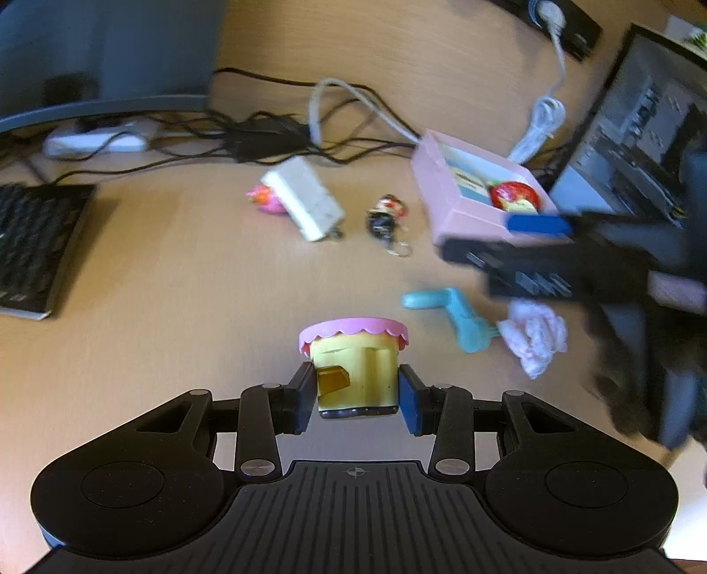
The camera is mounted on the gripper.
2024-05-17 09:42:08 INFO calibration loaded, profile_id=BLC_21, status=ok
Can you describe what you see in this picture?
Your black gripper is at a small yellow toy with a pink top on a wooden desk, with a keyboard, a monitor, tangled cables, a pink box and various small items around it, and another dark robotic device at the right.
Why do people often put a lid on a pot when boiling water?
A lid traps heat and steam, so the water boils faster and uses less energy.
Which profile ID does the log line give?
BLC_21
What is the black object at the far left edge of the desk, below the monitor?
A computer keyboard.
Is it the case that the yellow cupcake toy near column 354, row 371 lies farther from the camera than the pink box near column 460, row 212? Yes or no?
no
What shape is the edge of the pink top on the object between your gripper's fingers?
The edge of the pink top is scalloped, with a row of small rounded curves.
